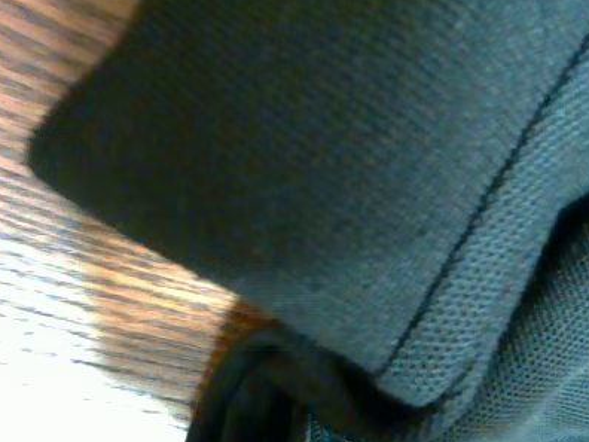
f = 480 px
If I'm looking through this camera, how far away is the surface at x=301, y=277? 6.3 cm
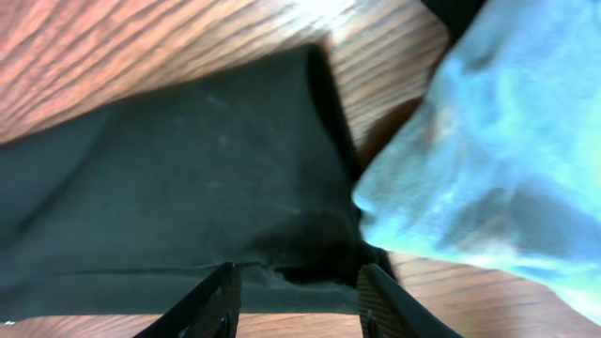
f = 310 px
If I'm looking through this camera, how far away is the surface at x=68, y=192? 20.6 cm
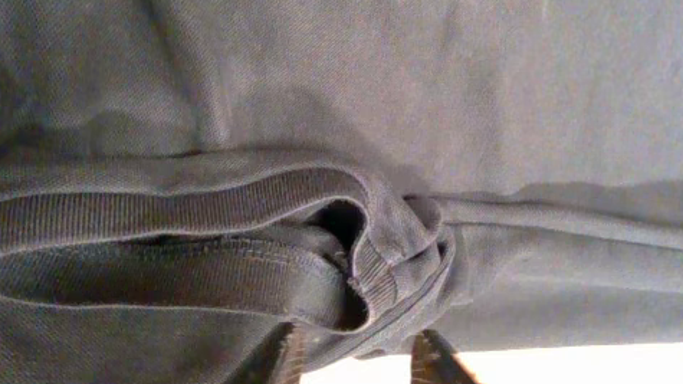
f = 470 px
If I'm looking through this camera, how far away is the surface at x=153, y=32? 14.6 cm
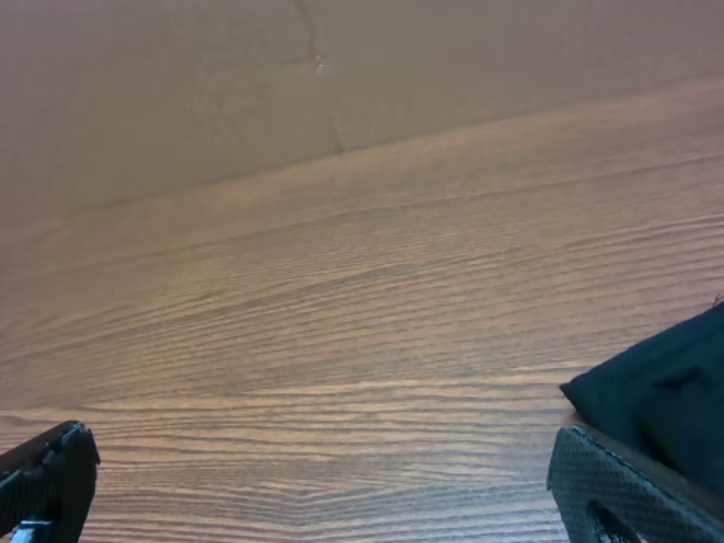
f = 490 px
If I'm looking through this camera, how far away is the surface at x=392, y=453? 27.6 cm
